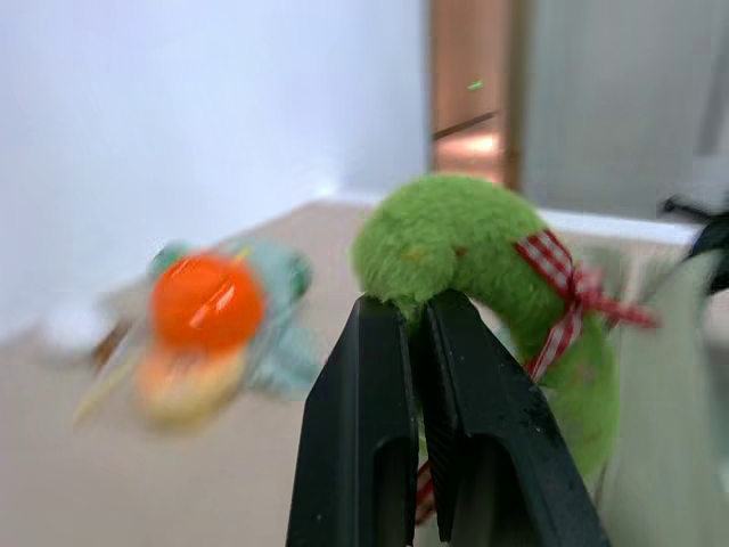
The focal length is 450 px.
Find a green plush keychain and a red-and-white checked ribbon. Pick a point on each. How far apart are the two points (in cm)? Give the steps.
Green plush keychain: pixel (457, 233), depth ≈ 9.2 cm
Red-and-white checked ribbon: pixel (578, 284), depth ≈ 9.6 cm
Gap in the image plane ≈ 2.9 cm
Depth gap = 9.6 − 9.2 = 0.4 cm
Total distance = √(gap in the image plane² + depth gap²) = √(2.9² + 0.4²) = 2.9 cm
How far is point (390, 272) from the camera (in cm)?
8.4
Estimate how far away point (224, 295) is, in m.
0.383
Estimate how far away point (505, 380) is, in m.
0.066
